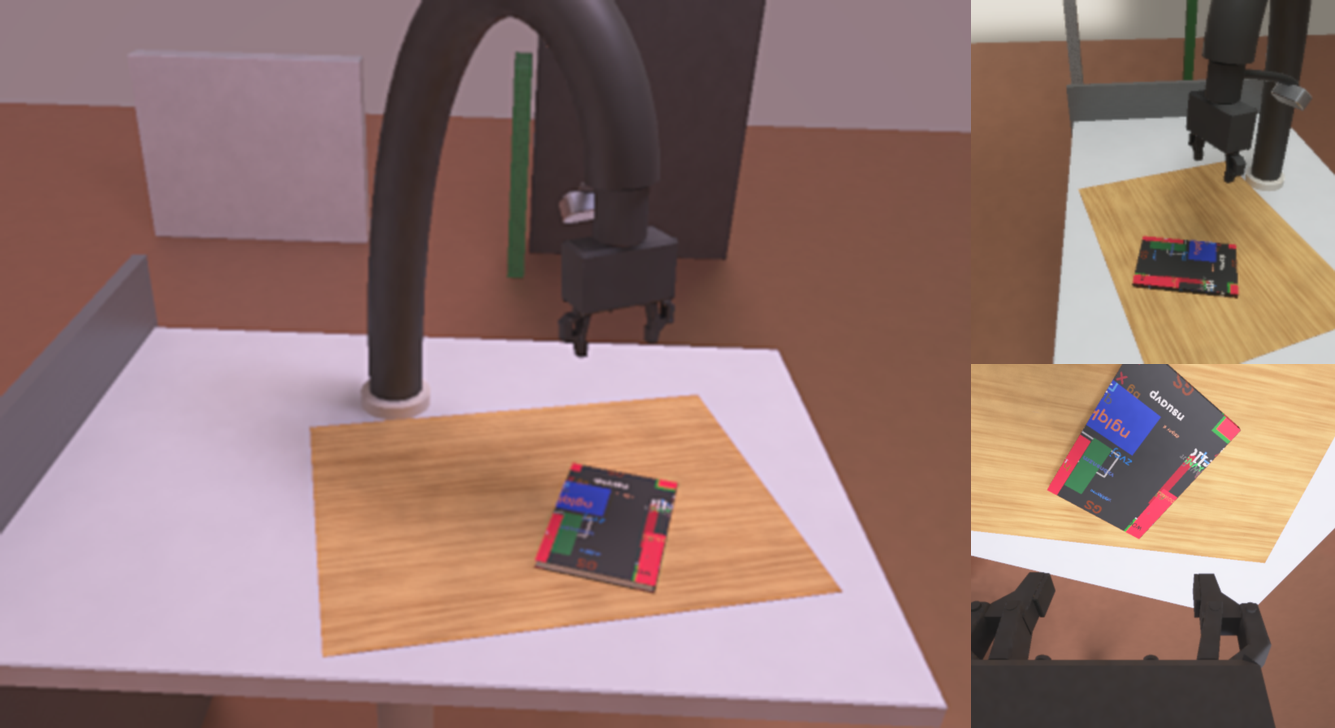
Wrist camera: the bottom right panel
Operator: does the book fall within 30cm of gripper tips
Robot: Yes.
